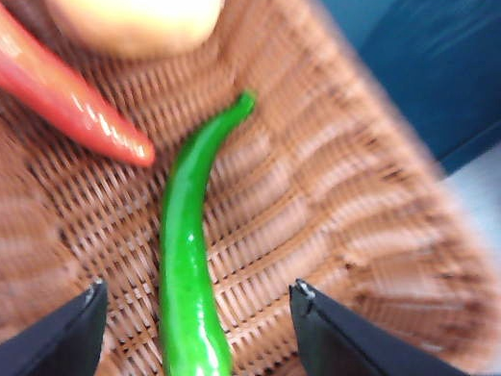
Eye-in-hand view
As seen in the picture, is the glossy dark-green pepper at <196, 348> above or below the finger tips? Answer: The glossy dark-green pepper at <196, 348> appears below the finger tips in the picture.
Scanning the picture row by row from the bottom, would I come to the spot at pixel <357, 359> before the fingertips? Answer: Yes.
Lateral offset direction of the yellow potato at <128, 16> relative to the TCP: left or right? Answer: With respect to the fingers, the yellow potato at <128, 16> is located on the left.
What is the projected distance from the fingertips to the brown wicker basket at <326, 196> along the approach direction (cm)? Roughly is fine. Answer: Along where the gripper points, the separation between its tips and the brown wicker basket at <326, 196> is 11 centimeters.
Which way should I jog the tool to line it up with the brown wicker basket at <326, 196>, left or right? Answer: To reach the brown wicker basket at <326, 196>, the hand has to go right.
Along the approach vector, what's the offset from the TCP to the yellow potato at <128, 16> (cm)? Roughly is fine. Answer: The approach depth from the fingertips to the yellow potato at <128, 16> is about 12 centimeters.
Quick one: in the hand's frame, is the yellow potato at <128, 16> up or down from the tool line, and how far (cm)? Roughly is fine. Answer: The TCP, moving up or down in the gripper's own frame to center on the yellow potato at <128, 16>, needs to go 8 centimeters up.
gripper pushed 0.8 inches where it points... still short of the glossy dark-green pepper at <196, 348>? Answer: Yes.
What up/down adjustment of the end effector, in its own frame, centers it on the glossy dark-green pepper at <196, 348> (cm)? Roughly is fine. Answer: The up/down offset of the glossy dark-green pepper at <196, 348> from the tool axis, in gripper coordinates, is 6 centimeters down.
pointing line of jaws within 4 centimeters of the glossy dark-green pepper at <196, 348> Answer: No.
